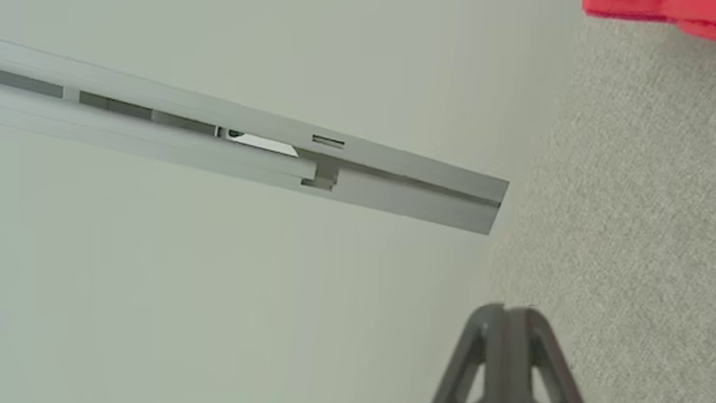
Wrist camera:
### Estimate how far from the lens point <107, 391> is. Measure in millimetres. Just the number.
678

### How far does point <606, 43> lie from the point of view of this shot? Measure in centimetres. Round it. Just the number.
32

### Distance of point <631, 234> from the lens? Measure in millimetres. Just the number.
243

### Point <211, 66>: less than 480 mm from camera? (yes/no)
no

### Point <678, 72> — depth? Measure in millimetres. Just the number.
238

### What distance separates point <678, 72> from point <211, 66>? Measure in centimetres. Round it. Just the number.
44

